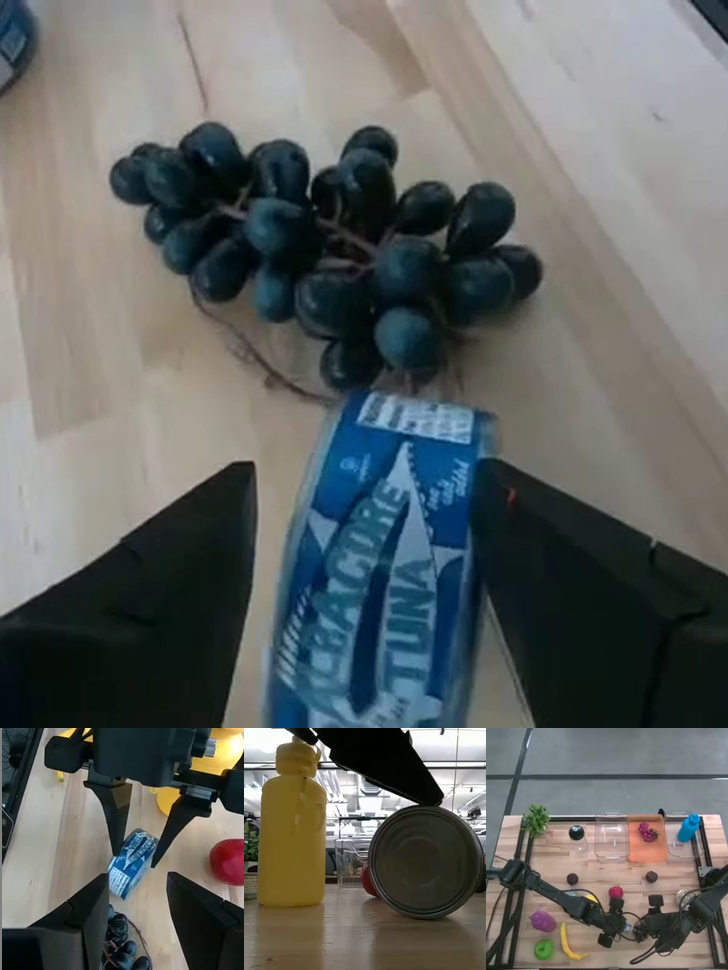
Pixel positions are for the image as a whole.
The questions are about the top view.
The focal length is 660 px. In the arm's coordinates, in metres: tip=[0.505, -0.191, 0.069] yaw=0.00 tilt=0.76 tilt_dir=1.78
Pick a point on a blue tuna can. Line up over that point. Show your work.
Blue tuna can: at (380, 545)
Spot straight below the gripper: (374, 488)
Gap right in the picture ~ 0.001 m
Gap up in the picture ~ -0.010 m
Picture right, in the arm's axes = (cos(yaw), sin(yaw)) = (cos(0.00), sin(0.00)) = (1.000, 0.000)
Picture up, in the arm's axes = (-sin(yaw), cos(yaw)) = (0.000, 1.000)
Move = gap right * picture right + gap up * picture up = 0.001 * (1.000, 0.000) + (-0.010) * (0.000, 1.000) = (0.001, -0.010) m
Target = tip + move = (0.505, -0.191) + (0.001, -0.010) = (0.506, -0.201) m
Distance to move = sqrt(0.001**2 + (-0.010)**2) = 0.010 m
Lined up before moving (within 0.02 m)? 0.010 < 0.02, so yes
